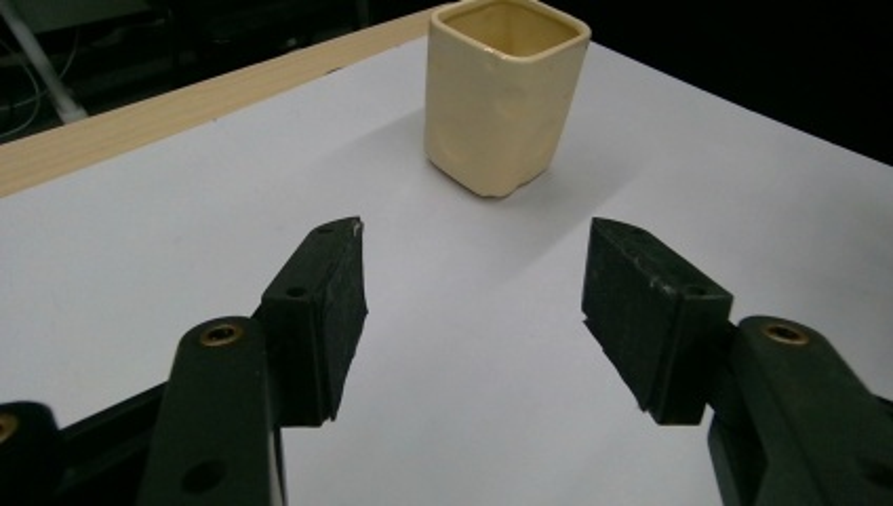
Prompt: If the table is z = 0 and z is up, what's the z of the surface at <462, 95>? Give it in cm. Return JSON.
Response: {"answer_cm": 7.5}

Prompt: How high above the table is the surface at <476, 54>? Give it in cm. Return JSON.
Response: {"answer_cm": 10.4}

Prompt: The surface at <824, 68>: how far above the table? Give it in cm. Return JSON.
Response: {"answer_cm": 2.5}

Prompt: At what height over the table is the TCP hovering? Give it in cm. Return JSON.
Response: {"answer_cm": 14.3}

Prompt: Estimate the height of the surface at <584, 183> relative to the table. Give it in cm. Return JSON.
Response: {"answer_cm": 0.0}

